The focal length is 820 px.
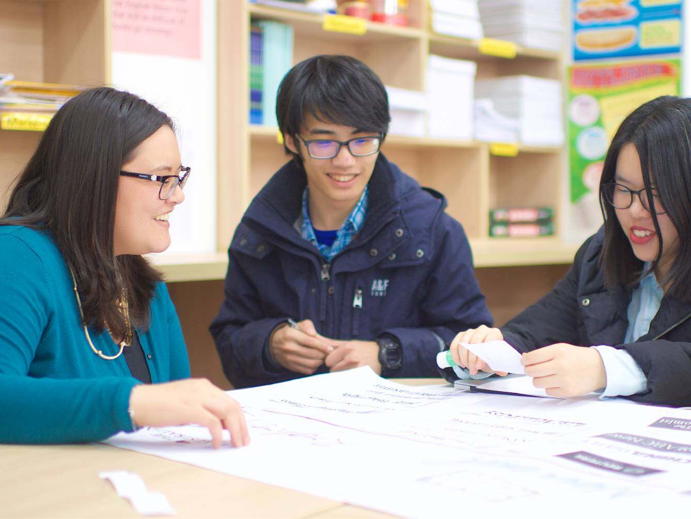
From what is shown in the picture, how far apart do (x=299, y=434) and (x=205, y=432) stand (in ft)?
0.40

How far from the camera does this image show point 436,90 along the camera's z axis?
10.3ft

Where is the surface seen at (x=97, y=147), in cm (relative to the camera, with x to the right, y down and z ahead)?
(-36, -16, 120)

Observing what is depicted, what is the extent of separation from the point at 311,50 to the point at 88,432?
2378mm

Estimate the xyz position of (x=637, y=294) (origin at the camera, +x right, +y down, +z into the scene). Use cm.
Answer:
(52, 6, 145)

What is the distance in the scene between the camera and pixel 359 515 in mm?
722

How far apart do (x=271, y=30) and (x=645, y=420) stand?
1967 mm

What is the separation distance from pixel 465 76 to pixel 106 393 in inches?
102

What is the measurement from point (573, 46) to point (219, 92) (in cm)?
178

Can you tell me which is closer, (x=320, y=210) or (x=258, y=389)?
(x=258, y=389)

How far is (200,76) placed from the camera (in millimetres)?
2625

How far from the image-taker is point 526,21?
3.41 m

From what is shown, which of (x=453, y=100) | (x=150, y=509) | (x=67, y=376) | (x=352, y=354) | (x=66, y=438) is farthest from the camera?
(x=453, y=100)

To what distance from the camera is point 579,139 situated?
3.57m

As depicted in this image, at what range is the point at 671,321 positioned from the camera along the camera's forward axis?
1.32 meters

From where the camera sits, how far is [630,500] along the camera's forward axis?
2.42 ft

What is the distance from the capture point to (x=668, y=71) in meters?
3.30

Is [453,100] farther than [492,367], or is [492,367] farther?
[453,100]

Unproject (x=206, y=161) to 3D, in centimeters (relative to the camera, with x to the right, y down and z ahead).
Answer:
(-45, -32, 265)

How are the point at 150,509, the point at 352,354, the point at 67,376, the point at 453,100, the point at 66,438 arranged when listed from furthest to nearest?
the point at 453,100 → the point at 352,354 → the point at 67,376 → the point at 66,438 → the point at 150,509

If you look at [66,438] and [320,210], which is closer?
[66,438]

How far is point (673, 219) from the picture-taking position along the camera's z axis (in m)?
1.30

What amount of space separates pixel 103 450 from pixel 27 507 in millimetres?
184
